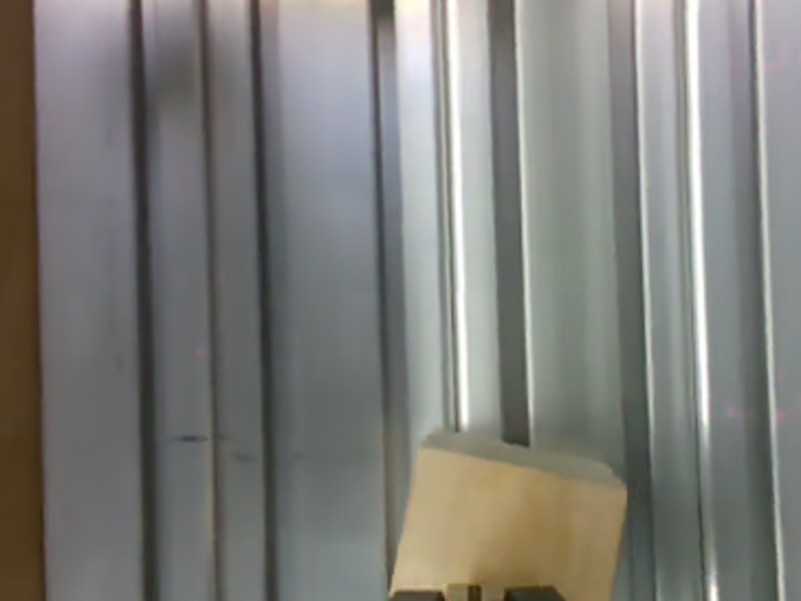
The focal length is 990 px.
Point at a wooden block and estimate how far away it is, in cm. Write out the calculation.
Position in the image: (513, 525)
Edges: (407, 509), (619, 545)
Span in the image = √((619 − 407)² + (545 − 509)²) = 215 px
Actual span ≈ 5.8 cm
Depth = focal length × actual span ÷ span in the image = 990 × 5.8 ÷ 215 = 26.7 cm
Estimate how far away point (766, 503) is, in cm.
32.7
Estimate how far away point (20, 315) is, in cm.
32.2
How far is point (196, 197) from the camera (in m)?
0.330
